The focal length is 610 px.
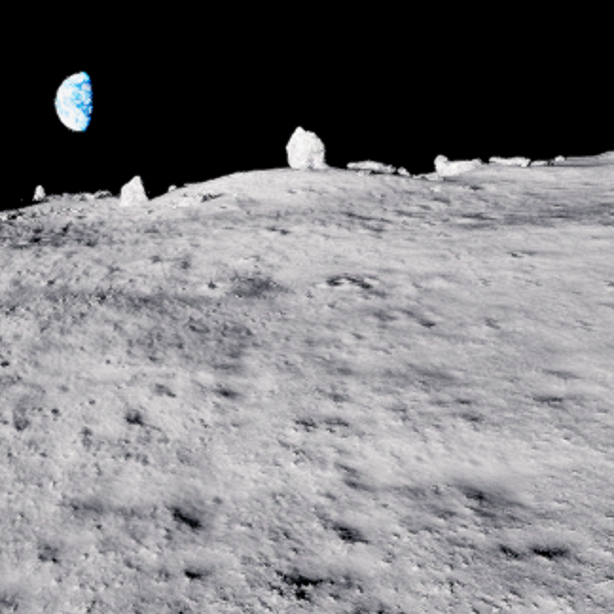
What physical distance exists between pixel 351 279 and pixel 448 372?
8105 millimetres

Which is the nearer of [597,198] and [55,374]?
[55,374]

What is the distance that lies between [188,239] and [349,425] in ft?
73.8

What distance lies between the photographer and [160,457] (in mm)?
10272

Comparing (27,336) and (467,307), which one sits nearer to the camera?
(467,307)

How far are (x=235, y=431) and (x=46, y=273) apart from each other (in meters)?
19.8

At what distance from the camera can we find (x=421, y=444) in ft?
31.9

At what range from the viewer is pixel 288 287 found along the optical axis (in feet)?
65.7

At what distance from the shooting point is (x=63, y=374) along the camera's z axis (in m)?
14.9

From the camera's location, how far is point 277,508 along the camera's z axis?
8.44 metres

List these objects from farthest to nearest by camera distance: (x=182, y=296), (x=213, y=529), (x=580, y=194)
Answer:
(x=580, y=194) → (x=182, y=296) → (x=213, y=529)

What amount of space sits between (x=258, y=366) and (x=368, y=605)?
782cm

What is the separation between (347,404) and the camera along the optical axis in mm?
11386

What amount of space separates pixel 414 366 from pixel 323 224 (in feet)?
60.9

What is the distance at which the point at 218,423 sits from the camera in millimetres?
11270

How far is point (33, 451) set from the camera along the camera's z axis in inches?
434

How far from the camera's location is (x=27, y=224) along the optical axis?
47.2 meters

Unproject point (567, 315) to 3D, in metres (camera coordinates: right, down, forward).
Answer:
(5.86, 0.26, 14.37)

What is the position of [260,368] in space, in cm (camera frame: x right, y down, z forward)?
(-110, 144, 1362)

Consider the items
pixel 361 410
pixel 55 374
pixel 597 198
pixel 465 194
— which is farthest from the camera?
pixel 465 194

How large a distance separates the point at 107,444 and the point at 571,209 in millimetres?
22974

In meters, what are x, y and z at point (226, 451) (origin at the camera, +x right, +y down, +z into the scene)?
(-1.42, 2.52, 10.21)

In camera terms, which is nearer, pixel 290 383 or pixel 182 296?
pixel 290 383
